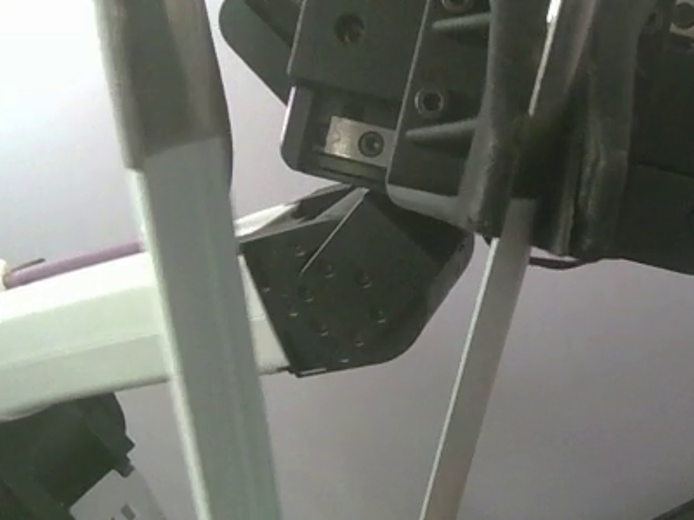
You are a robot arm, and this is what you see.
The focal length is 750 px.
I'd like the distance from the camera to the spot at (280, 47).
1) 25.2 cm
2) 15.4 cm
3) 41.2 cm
1
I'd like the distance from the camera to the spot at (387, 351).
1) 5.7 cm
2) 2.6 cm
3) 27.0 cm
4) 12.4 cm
3
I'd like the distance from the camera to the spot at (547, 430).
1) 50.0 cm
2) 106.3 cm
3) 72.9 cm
3
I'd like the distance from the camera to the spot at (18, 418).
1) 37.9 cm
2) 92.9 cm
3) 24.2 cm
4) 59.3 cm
1
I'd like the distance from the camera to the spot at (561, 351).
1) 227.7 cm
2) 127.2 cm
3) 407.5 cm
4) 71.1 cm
4
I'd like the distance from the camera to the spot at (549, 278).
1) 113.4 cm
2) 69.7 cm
2
